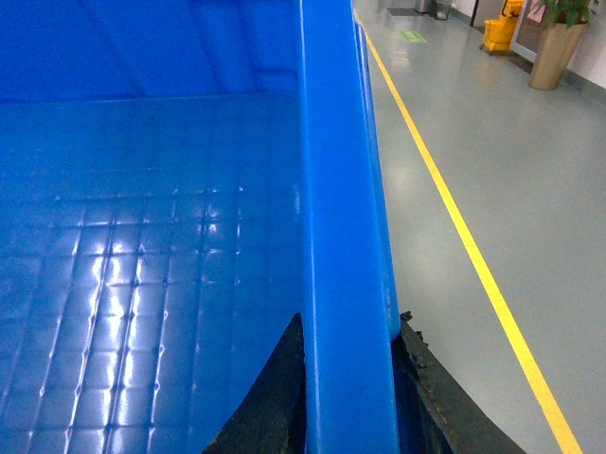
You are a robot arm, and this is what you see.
Depth of the spot at pixel (173, 293) from the viewer?
9.3 inches

Tell me: the spot at pixel (202, 400) or the spot at pixel (207, 249), which is nearer the camera?
the spot at pixel (202, 400)

how much further is the spot at pixel (34, 357) than the spot at pixel (313, 340) from the cam
6.1 inches

Distance of the spot at pixel (219, 198) from the lens?
10.2 inches

